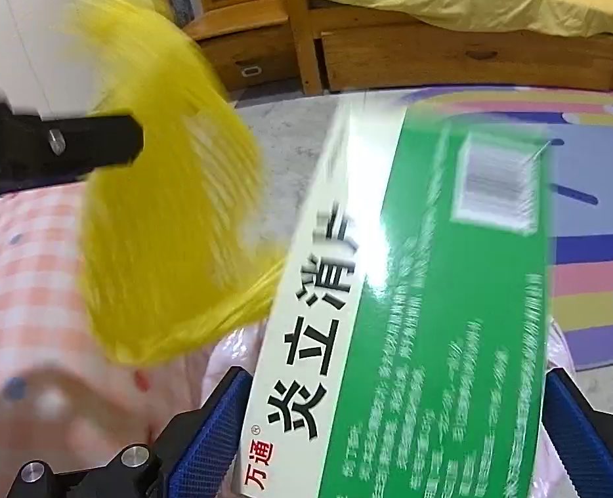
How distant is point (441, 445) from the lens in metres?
0.088

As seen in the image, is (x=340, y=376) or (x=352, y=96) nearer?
(x=340, y=376)

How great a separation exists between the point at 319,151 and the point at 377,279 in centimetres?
91.0

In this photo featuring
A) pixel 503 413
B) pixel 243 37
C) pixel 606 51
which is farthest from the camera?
pixel 243 37

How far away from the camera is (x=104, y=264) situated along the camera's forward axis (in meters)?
0.148

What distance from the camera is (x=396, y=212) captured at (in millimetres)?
115

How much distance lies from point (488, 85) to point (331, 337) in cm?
121.9

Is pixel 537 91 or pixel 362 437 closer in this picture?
pixel 362 437

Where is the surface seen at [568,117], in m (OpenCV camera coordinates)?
(0.696, -0.379, 0.900)

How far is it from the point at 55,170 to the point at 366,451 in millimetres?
107

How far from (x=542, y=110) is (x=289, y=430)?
1143 millimetres

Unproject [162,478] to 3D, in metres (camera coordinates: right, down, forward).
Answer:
(-0.032, 0.046, 0.071)

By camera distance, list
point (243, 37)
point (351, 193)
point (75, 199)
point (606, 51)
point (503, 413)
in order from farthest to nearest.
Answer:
point (243, 37), point (606, 51), point (75, 199), point (351, 193), point (503, 413)

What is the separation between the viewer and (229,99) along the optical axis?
4.426 ft

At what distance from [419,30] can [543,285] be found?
1.123m

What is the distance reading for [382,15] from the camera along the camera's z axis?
3.241ft

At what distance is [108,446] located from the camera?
171 mm

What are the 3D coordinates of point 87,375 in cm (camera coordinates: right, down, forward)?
(-12.4, 6.6, 19.3)

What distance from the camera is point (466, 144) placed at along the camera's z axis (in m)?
0.120

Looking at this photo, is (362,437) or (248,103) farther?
(248,103)

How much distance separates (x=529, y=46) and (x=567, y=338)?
89.3cm

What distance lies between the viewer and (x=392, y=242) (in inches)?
4.40

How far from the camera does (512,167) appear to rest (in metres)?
0.114
